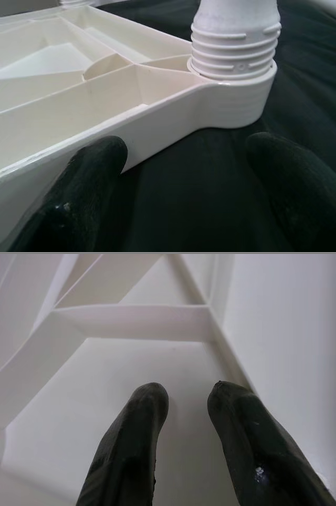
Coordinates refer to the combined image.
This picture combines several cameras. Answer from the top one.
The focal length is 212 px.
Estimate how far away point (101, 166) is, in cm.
7.3
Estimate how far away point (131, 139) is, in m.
0.107
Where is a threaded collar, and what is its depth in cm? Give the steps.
Location: (233, 42)
Edges: (191, 40), (277, 40)
Apparent size = 277 - 191 = 86 px
Physical size ~ 4.5 cm
Distance = focal length * physical size / apparent size = 212 * 4.5 / 86 = 11.1 cm
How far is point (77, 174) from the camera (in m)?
0.066
